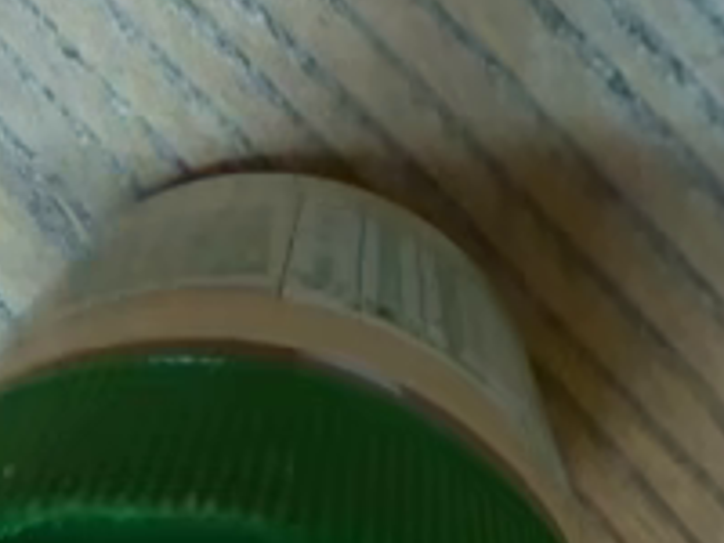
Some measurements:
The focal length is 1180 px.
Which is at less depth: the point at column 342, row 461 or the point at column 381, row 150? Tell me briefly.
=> Should be the point at column 342, row 461.
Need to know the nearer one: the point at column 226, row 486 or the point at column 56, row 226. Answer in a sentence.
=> I'd say the point at column 226, row 486.
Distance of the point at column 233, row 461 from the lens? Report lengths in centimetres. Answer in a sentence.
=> I'd estimate 7.4 centimetres.
